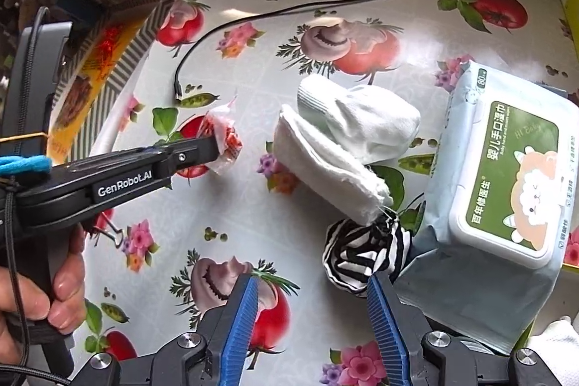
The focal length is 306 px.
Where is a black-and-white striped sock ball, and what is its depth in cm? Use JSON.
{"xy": [363, 249], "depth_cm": 19.6}
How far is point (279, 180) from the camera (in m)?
0.25
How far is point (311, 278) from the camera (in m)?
0.23
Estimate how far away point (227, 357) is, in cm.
7.6
